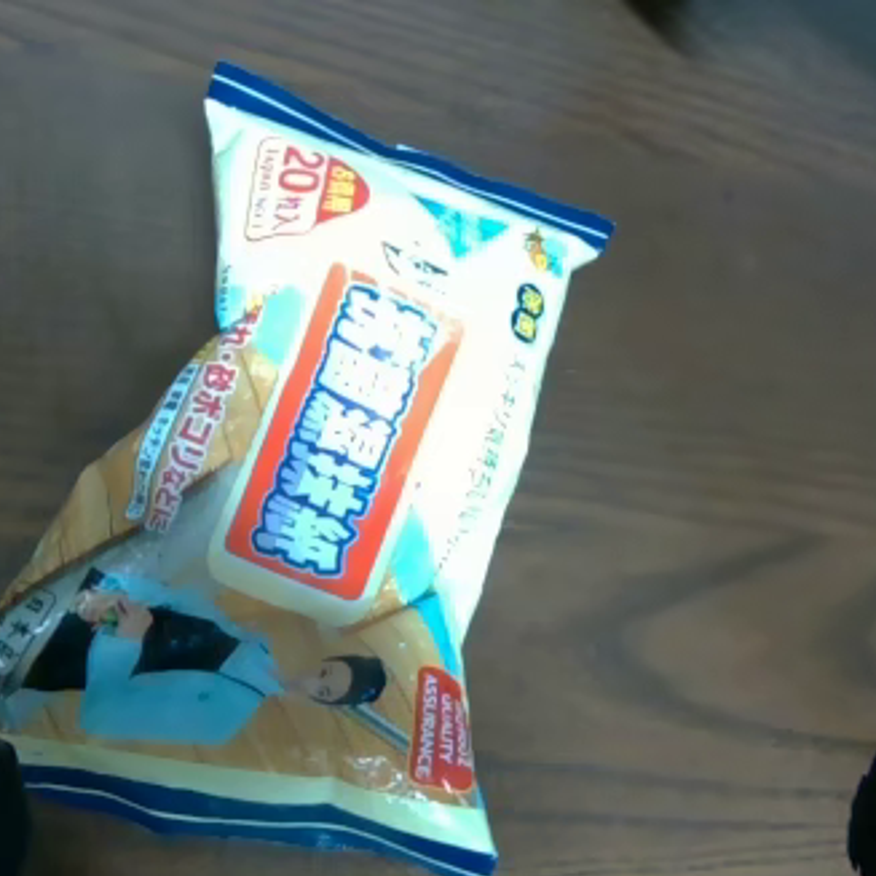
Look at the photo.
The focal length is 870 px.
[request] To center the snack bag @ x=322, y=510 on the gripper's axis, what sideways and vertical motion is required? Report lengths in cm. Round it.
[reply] 3 cm left and 3 cm down
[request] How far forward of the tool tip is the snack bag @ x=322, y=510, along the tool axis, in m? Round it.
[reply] 0.13 m
